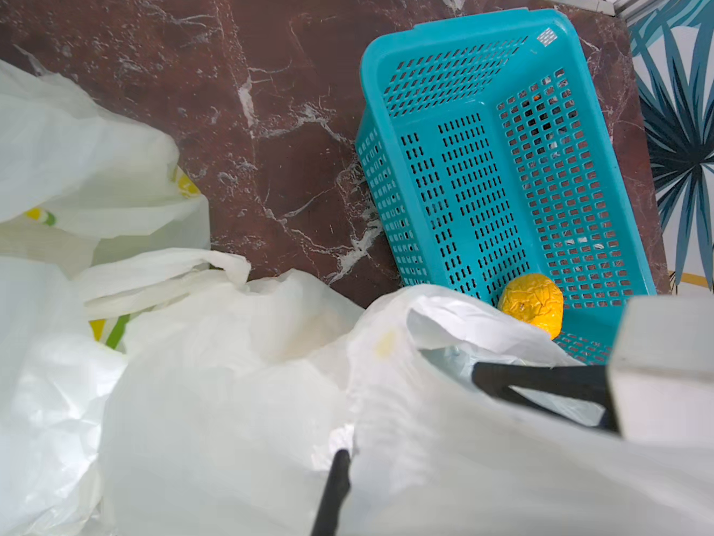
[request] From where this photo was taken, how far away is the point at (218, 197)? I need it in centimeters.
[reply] ~31.1 centimeters.
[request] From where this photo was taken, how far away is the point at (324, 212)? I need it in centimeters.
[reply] ~35.2 centimeters.
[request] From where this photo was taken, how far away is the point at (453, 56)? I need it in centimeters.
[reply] ~32.6 centimeters.
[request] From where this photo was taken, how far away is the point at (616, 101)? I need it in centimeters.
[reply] ~57.8 centimeters.
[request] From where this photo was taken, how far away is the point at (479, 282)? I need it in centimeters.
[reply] ~42.4 centimeters.
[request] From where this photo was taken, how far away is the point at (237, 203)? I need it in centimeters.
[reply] ~31.7 centimeters.
